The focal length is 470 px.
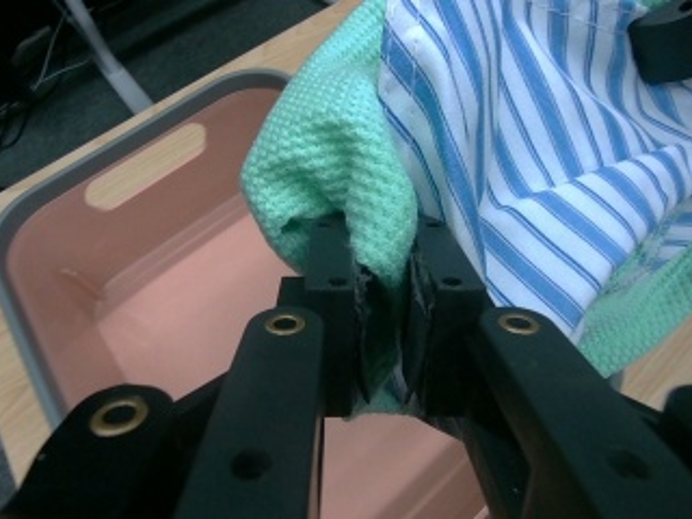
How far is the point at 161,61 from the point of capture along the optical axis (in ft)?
5.344

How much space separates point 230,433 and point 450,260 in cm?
4.9

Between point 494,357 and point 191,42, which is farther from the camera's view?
point 191,42

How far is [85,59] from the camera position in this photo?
166.8 centimetres

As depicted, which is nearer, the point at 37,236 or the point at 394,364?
the point at 394,364

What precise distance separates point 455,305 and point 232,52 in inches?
68.42

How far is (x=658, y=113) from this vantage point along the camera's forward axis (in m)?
0.126

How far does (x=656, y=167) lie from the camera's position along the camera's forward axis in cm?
11.8

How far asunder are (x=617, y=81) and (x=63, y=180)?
27.1cm

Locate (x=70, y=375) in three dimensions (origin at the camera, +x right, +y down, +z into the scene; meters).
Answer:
(-0.131, 0.055, 0.220)

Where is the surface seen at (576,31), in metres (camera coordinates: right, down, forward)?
(0.058, -0.057, 0.118)

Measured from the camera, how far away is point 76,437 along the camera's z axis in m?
0.055

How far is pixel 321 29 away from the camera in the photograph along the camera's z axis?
463mm

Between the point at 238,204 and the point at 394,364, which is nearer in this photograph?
the point at 394,364

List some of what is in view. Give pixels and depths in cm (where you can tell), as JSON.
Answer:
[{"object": "bin", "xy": [152, 293], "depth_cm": 31.3}, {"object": "mint-green waffle-knit cloth", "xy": [334, 163]}]

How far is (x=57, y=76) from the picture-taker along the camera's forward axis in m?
1.624

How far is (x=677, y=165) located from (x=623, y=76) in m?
0.027

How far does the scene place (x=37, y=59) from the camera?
166.3 cm
